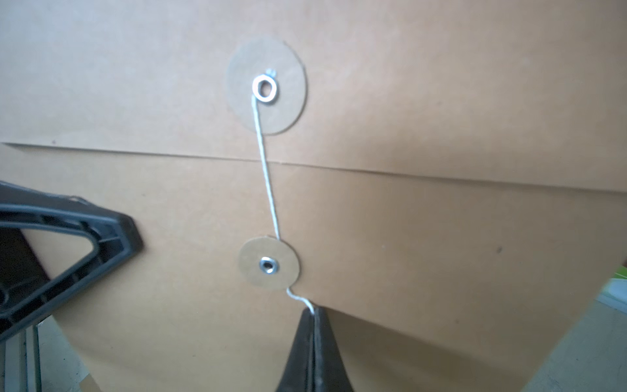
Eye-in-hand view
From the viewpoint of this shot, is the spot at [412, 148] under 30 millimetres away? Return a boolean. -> False
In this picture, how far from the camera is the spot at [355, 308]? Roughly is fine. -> Around 9 centimetres.
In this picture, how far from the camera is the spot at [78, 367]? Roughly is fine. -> About 39 centimetres.
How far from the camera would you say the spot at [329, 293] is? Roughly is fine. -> The depth is 9 centimetres.
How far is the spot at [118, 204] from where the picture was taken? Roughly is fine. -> Roughly 8 centimetres.
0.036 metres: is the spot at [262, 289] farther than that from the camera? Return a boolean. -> True
